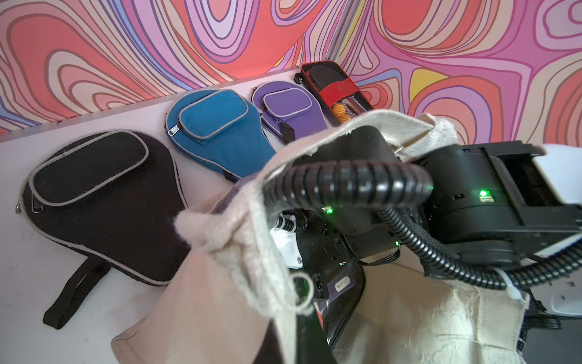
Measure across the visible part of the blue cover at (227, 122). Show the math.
Actual size ≈ 17.6 cm
Opposite edges: (200, 163), (244, 99)
Size in the image = √((244 − 200)² + (163 − 99)²) = 78 px
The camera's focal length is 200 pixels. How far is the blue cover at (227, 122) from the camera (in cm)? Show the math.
Distance from the camera = focal length × actual size / size in the image = 200 × 17.6 / 78 = 45.1 cm
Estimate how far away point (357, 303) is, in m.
0.304
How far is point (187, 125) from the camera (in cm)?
41.1
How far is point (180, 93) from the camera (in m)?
0.524
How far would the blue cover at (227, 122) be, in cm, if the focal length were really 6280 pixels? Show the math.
Distance from the camera = focal length × actual size / size in the image = 6280 × 17.6 / 78 = 1417.0 cm
